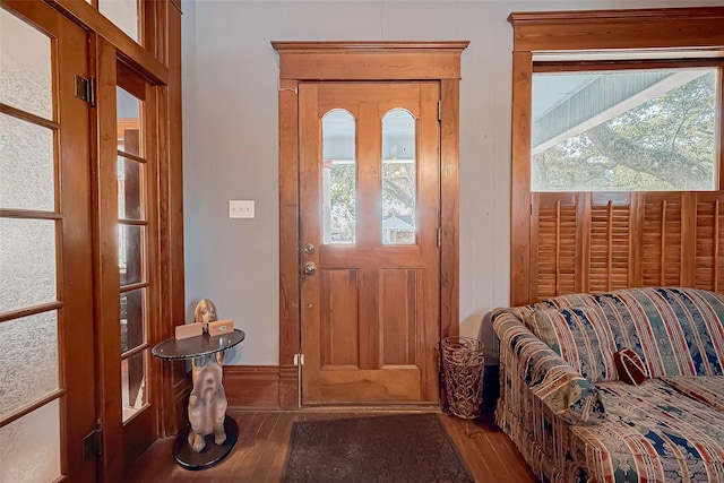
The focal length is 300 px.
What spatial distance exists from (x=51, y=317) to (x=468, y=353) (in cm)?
195

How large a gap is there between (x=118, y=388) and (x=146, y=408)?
33 cm

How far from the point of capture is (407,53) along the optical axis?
1.89 m

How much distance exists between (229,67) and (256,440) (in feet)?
7.25

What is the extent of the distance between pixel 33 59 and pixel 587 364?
2.63 metres

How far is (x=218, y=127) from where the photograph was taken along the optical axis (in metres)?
1.92

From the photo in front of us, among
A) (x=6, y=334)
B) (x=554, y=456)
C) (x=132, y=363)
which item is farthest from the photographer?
(x=132, y=363)

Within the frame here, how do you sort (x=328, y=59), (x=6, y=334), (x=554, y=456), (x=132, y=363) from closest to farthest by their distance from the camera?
(x=6, y=334) → (x=554, y=456) → (x=132, y=363) → (x=328, y=59)

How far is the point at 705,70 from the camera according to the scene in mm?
1918

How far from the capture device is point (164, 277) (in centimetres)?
168

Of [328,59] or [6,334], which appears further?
[328,59]

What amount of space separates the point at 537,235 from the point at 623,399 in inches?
37.3

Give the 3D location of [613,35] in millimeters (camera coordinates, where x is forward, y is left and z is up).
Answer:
(1859, -1535, 1255)

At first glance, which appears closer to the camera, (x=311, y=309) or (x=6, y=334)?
(x=6, y=334)

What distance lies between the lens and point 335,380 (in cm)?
195

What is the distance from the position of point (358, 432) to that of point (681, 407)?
1.44 m

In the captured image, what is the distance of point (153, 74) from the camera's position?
1579mm

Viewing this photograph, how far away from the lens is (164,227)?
1.67 m

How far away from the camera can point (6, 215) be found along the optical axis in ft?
3.37

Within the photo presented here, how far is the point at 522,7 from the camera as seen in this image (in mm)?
1902

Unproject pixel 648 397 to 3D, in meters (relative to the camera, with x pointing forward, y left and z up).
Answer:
(1.29, -1.21, -0.66)

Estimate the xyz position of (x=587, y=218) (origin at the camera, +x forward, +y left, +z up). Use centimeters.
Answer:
(188, -139, 14)

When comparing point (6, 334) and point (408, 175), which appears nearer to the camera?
point (6, 334)
